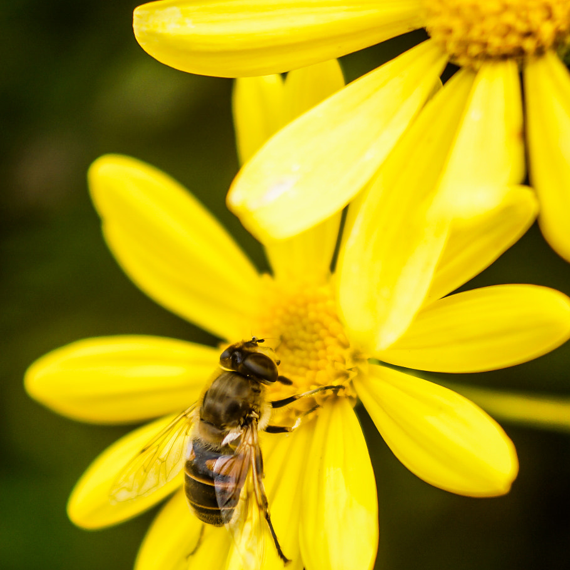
The distance of the transparent wing at x=245, y=500 from the hoverfly at x=221, y=451 is about 8 millimetres.
Measured from the camera, the hoverfly is 85 millimetres away.
The camera's distance to the yellow petal at x=272, y=25 comes out to 73 millimetres.
